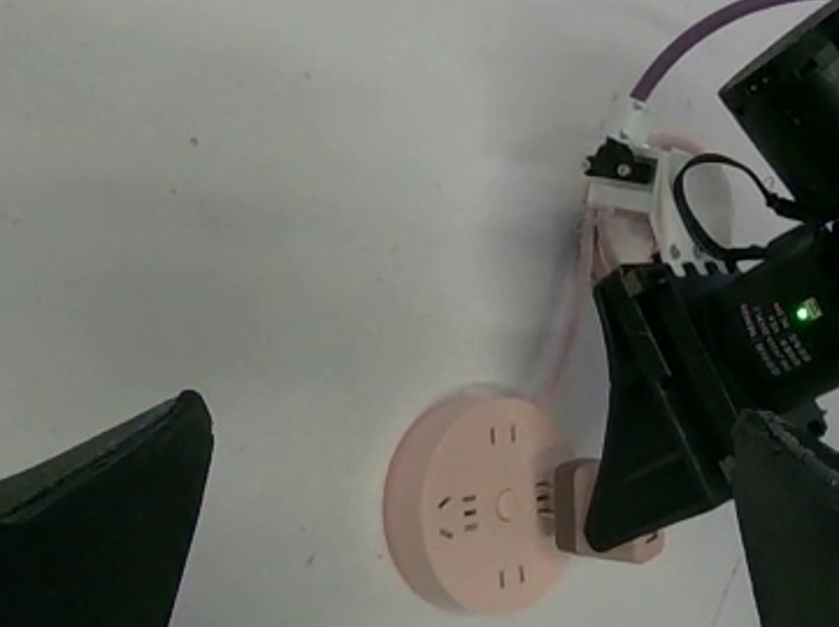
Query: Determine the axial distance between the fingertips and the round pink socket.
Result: 10.9 centimetres
